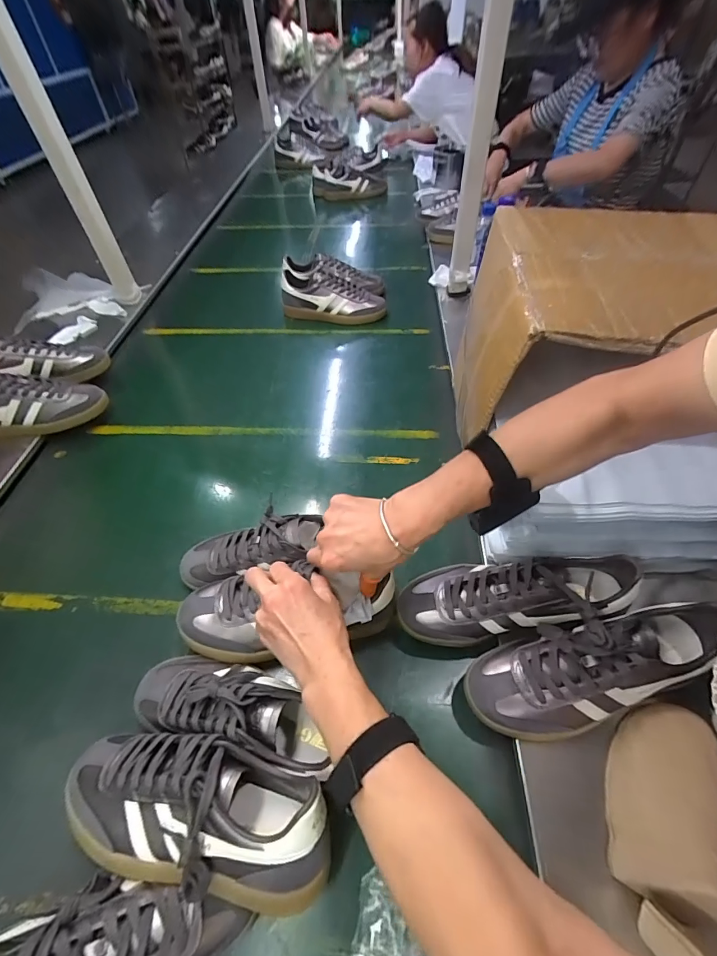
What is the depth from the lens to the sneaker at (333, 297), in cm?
98.5
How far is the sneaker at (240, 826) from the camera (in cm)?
35.8
